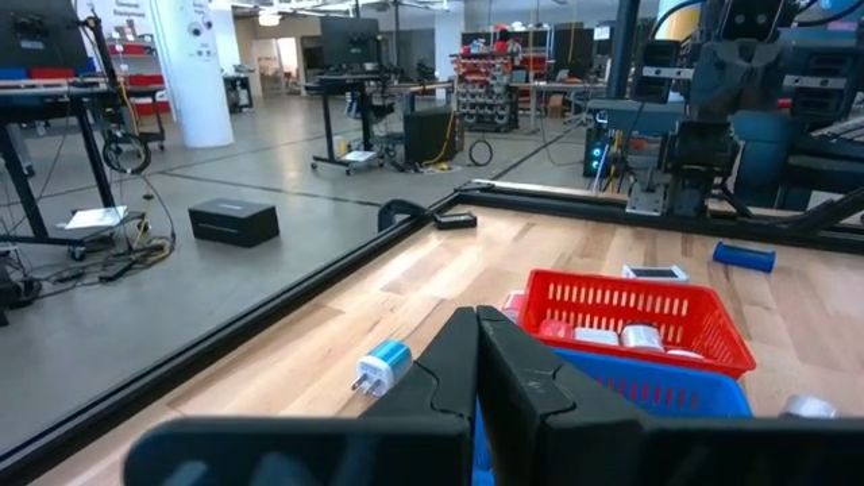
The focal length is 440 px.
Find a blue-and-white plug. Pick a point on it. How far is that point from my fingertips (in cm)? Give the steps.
Where the fingertips would meet: pixel (476, 323), depth ≈ 11.0 cm
Blue-and-white plug: pixel (385, 363), depth ≈ 33.0 cm
Ahead = object depth - fingertip depth = 33.0 - 11.0 = 22.0 cm
Right of the fingertips ≈ -4.8 cm
Down from the fingertips ≈ 6.9 cm
Total distance = √(ahead² + right² + down²) = √(22.0² + (-4.8)² + 6.9²) = 23.6 cm
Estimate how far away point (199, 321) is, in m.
1.986
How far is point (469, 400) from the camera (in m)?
0.062
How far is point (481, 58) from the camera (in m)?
4.802
